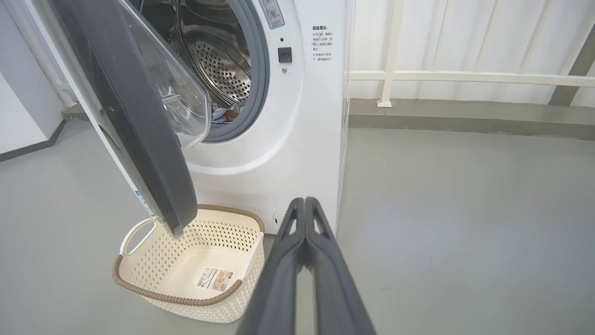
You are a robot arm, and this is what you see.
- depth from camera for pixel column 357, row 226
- ~62.5 cm.
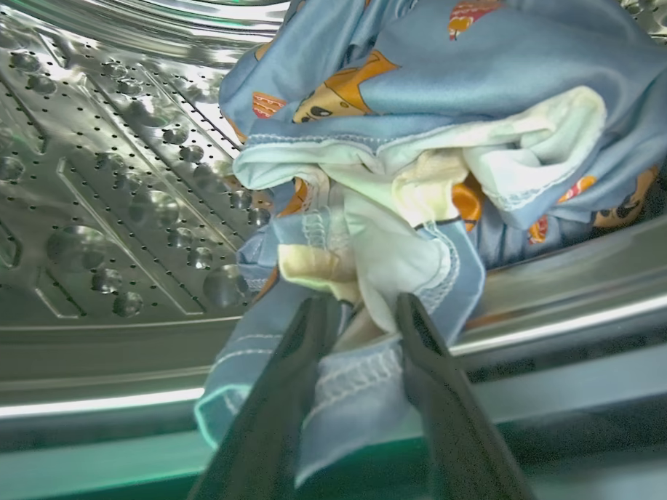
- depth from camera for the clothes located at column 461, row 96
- ~11.0 cm.
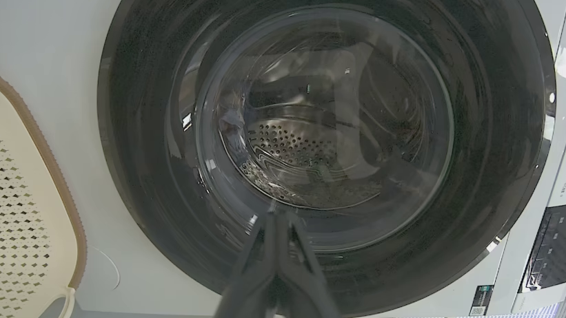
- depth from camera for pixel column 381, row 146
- ~39.2 cm.
